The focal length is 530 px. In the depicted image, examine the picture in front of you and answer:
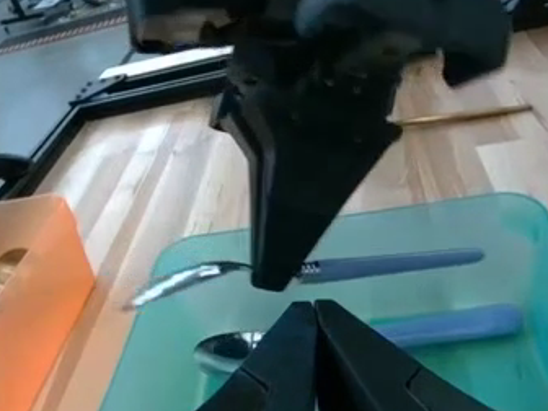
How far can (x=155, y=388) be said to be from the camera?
0.784 feet

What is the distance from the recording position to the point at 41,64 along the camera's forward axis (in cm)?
405.9

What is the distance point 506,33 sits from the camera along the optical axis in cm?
14.9

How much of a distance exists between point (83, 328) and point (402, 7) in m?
0.284

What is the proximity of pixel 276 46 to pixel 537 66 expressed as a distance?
35.4 centimetres

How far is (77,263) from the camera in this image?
1.161 feet

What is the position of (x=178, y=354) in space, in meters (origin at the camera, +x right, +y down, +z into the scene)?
(-0.048, 0.075, 0.262)

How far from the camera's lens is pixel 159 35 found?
8.33 inches

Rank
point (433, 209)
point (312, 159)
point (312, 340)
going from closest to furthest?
point (312, 340)
point (312, 159)
point (433, 209)

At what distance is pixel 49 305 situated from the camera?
32.0 cm

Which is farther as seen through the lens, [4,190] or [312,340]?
[4,190]

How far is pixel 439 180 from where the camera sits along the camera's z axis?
1.220 ft

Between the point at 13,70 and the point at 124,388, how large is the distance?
452.9 centimetres

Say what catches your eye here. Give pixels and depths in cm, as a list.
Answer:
- blue-handled spoon (305,271): 22.0 cm

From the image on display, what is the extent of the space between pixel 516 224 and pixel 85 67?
3.834 meters

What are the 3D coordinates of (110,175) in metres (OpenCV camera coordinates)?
(-0.157, -0.028, 0.507)

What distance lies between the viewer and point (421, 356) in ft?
0.842

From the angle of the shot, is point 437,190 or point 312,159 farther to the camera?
point 437,190
